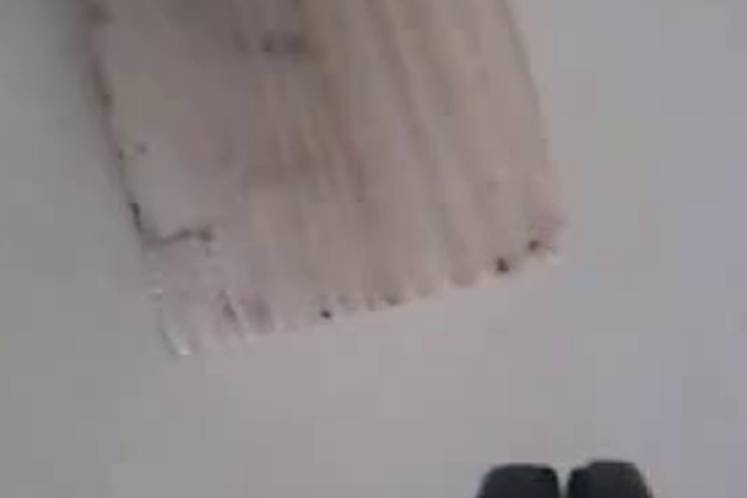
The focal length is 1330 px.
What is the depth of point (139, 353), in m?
0.195
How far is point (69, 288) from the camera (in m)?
0.194
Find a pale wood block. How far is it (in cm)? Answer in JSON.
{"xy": [315, 63], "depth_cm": 15.4}
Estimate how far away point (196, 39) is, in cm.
15.2
